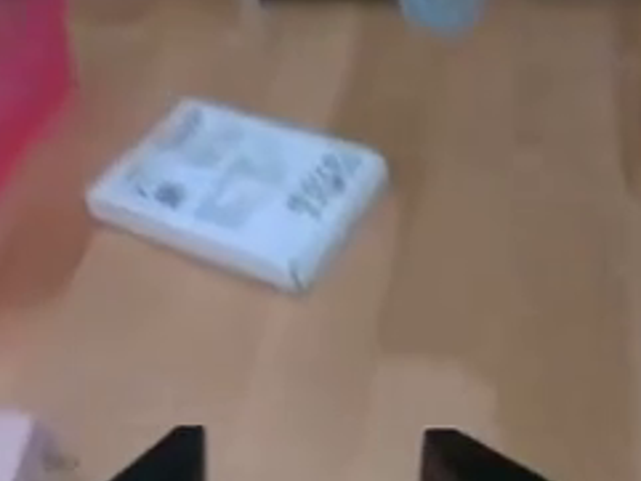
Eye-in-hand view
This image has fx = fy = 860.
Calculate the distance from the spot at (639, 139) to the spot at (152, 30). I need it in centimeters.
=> approx 29.4 cm
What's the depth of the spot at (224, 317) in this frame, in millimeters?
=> 361 mm, roughly.
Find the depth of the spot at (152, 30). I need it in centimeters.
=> Maybe 55.0 cm.
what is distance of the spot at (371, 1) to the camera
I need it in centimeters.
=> Somewhere near 55.3 cm.
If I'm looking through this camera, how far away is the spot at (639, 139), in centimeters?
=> It's about 43.4 cm away.
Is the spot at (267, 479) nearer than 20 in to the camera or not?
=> yes
